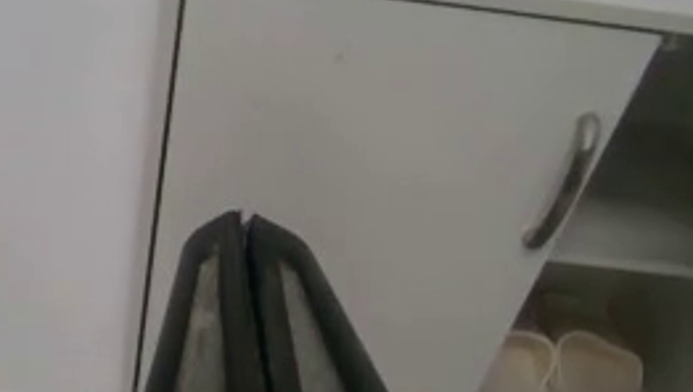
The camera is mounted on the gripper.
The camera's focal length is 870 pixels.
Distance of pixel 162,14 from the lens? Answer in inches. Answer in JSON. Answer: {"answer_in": 16.1}
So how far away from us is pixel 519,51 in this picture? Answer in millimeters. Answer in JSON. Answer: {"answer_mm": 461}
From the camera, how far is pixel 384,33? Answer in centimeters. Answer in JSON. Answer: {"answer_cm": 44.1}
